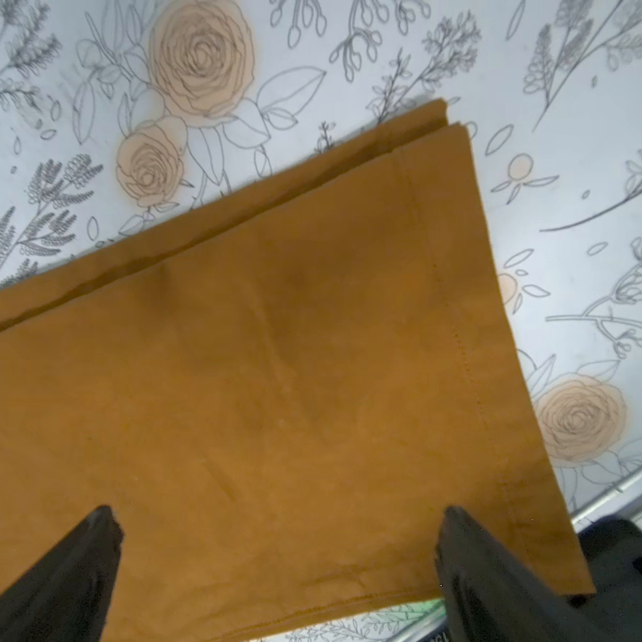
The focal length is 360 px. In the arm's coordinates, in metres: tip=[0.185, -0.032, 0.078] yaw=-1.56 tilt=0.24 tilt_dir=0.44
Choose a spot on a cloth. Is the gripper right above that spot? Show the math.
Cloth: at (255, 377)
Going straight down, the gripper lands at: (293, 406)
Error right in the image ≈ -0.017 m
Error up in the image ≈ 0.012 m
Image right, in the arm's axes = (cos(yaw), sin(yaw)) = (cos(-1.56), sin(-1.56)) = (0.011, -1.000)
Image up, in the arm's axes = (-sin(yaw), cos(yaw)) = (1.000, 0.011)
Move = error right · image right + error up · image up = -0.017 · (0.011, -1.000) + 0.012 · (1.000, 0.011) = (0.012, 0.017) m
New position = tip + move = (0.185, -0.032) + (0.012, 0.017) = (0.197, -0.015) m
Distance to move = √(0.012² + 0.017²) = 0.021 m
Lined up (within 0.02 m)? 0.021 ≥ 0.02, so no
